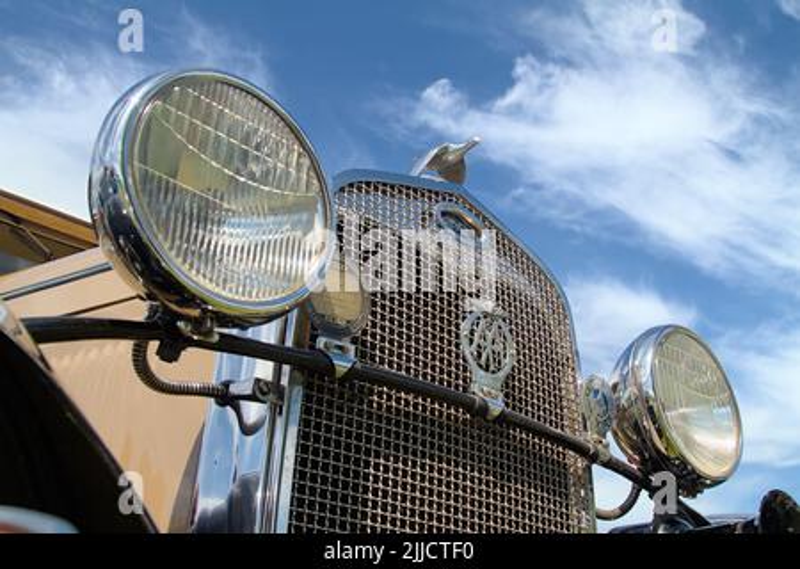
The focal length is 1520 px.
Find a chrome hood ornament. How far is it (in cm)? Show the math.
Position in the image: (447, 160)
Opposite edges: (411, 173), (479, 143)
Size in the image = √((479 - 411)² + (173 - 143)²) = 74 px
Physical size ≈ 9.5 cm
Distance from the camera = focal length · physical size / size in the image = 1520 · 9.5 / 74 = 195.1 cm
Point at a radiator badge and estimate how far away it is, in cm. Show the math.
Position in the image: (488, 354)
Opposite edges: (484, 310), (495, 416)
Size in the image = √((495 - 484)² + (416 - 310)²) = 107 px
Physical size ≈ 12.2 cm
Distance from the camera = focal length · physical size / size in the image = 1520 · 12.2 / 107 = 173.3 cm
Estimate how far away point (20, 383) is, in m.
1.110
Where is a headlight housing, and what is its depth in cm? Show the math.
Position in the image: (210, 198)
Opposite edges: (127, 93), (296, 304)
Size in the image = √((296 - 127)² + (304 - 93)²) = 270 px
Physical size ≈ 24.6 cm
Distance from the camera = focal length · physical size / size in the image = 1520 · 24.6 / 270 = 138.5 cm
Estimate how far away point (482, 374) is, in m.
1.708
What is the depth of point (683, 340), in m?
1.970
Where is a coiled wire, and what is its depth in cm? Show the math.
Position in the image: (169, 384)
Opposite edges: (134, 345), (223, 399)
Size in the image = √((223 - 134)² + (399 - 345)²) = 104 px
Physical size ≈ 9.8 cm
Distance from the camera = focal length · physical size / size in the image = 1520 · 9.8 / 104 = 143.2 cm
